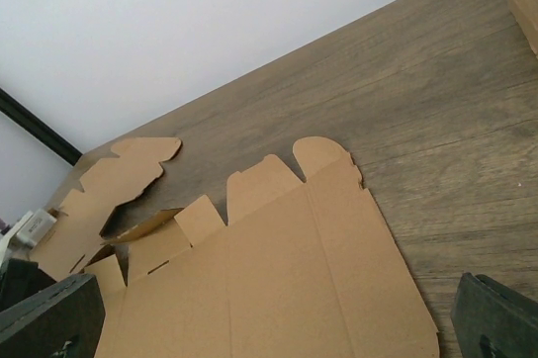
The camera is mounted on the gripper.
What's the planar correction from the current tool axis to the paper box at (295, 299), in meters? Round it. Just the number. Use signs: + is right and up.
0.01, -0.14
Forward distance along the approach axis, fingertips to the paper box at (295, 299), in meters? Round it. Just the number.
0.14
